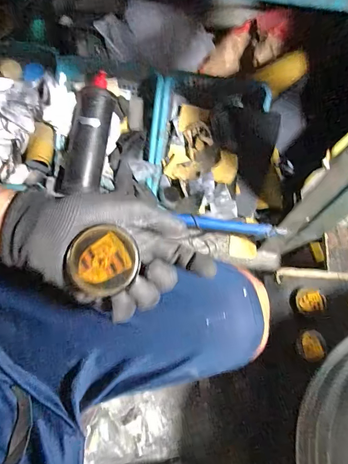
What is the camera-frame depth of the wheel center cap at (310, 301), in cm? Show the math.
Opposite edges: (289, 301), (326, 301)
Physical span across the line of sight: about 7.3 cm
Span in pixels = 326 - 289 = 37 px
Focal length: about 340 px
Distance from the camera = focal length * physical span / span in pixels = 340 * 7.3 / 37 = 67.1 cm
